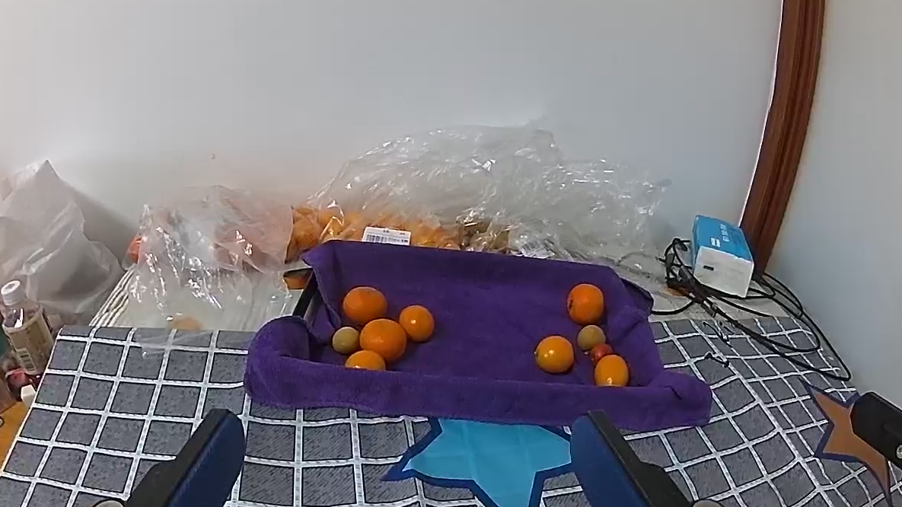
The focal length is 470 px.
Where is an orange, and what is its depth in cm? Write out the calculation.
Location: (384, 336)
Edge pixels: (364, 326), (405, 350)
Span in pixels = √((405 − 364)² + (350 − 326)²) = 48 px
Actual span ≈ 4.0 cm
Distance = focal length × actual span / span in pixels = 470 × 4.0 / 48 = 39.2 cm
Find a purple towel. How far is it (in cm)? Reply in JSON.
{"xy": [493, 307], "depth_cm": 48.0}
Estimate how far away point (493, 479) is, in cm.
30.9
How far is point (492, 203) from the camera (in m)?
0.575
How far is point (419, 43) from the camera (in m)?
0.527
